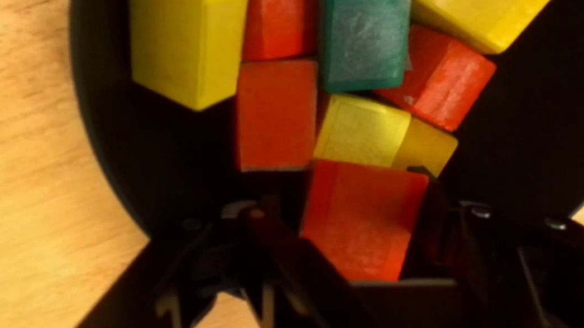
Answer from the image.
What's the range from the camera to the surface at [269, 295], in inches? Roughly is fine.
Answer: It's roughly 4 inches from the lens.
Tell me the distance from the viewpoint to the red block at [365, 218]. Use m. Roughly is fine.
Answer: I'd say 0.15 metres.
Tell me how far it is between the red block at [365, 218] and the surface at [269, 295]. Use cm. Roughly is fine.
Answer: Somewhere around 6 centimetres.
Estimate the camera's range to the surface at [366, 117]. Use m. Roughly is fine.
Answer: Estimated at 0.15 metres.
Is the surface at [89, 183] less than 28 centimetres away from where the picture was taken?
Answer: yes
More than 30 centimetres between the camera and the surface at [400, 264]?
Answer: no
